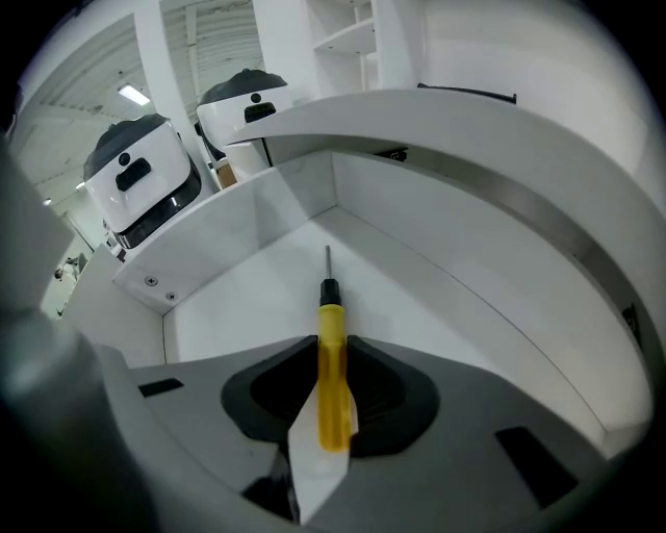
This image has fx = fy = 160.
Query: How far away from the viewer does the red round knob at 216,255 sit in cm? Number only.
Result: no red round knob in view
Query: Give the pixel coordinates of a pulled-out white drawer.
Result: 240,303
Query: Camera distance of pixel 201,353 in cm? Number only.
Result: 9.6
Query: depth of pixel 279,217
(in cm) Number only.
Result: 17.5
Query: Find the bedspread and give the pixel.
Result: not in view
Query: Say whether pixel 327,163 sits closer to the lens than the yellow-handled screwdriver at 329,311 does.
Result: no
